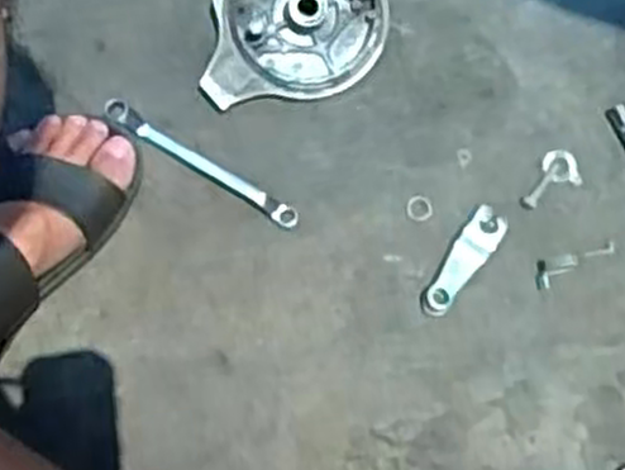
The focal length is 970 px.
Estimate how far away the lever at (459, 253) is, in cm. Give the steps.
Opposite edges: (497, 214), (426, 314)
Real size across the line of sight ~ 8.8 cm
Size in pixels = sqrt((497 - 426)**2 + (314 - 214)**2) = 123 px
Depth = focal length * real size / size in pixels = 970 * 8.8 / 123 = 69.4 cm
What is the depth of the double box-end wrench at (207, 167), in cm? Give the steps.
Opposite edges: (106, 106), (297, 227)
Real size across the line of sight ~ 16.5 cm
Size in pixels = sqrt((297 - 106)**2 + (227 - 106)**2) = 226 px
Depth = focal length * real size / size in pixels = 970 * 16.5 / 226 = 70.8 cm
